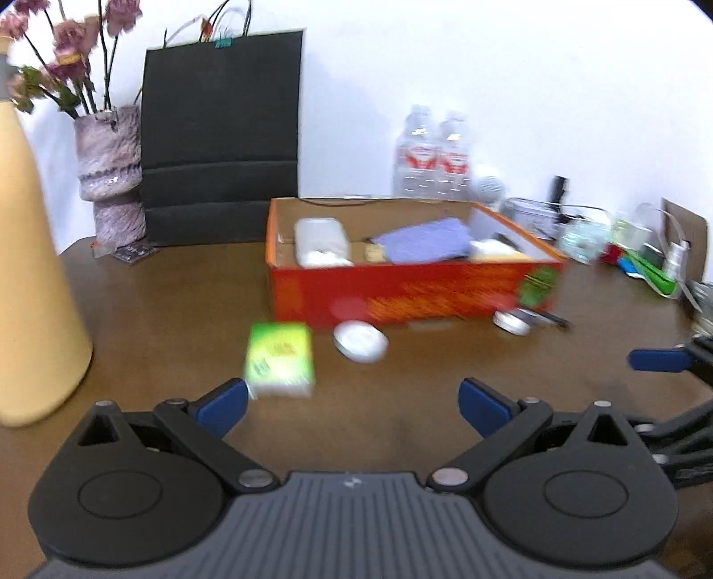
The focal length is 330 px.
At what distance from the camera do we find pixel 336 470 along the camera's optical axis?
18.9cm

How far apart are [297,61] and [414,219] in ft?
0.988

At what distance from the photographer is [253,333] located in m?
0.269

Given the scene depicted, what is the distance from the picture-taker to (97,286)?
35.6 cm

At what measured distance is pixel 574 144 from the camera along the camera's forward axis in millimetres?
587

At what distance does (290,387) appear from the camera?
0.237 metres

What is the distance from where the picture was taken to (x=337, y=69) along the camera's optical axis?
1.553 ft

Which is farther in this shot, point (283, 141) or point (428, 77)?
point (428, 77)

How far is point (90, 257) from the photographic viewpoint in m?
0.433

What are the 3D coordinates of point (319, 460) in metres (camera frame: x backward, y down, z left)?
(-0.195, 0.103, 0.022)

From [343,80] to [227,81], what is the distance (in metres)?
0.208

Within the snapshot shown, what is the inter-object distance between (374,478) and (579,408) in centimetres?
26.4

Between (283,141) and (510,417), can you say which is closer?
(510,417)

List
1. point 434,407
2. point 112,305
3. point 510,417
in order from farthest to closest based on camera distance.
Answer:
1. point 112,305
2. point 434,407
3. point 510,417

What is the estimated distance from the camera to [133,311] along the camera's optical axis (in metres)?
0.316

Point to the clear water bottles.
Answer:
[435,163]

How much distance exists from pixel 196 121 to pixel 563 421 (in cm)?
51.6

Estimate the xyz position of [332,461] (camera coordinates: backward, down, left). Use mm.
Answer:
(-195, 103, 13)
